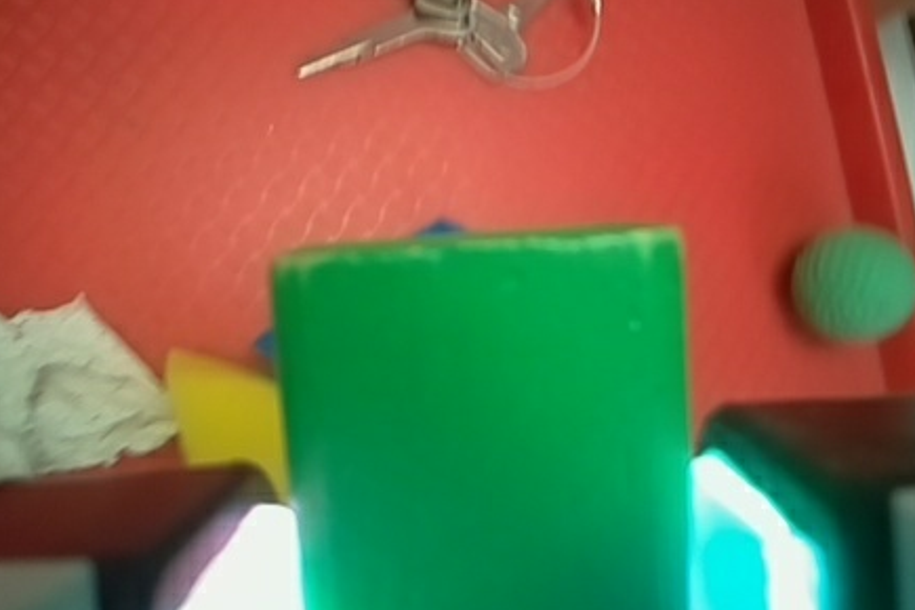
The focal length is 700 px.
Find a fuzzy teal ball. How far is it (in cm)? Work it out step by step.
Position in the image: (855, 278)
Opposite edges: (856, 228), (856, 341)
Apparent size = 341 - 228 = 113 px
True size ≈ 3.9 cm
Depth = focal length · true size / apparent size = 700 · 3.9 / 113 = 24.2 cm
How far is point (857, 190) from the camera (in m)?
0.258
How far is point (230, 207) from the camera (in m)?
0.211
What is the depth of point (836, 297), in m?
0.233
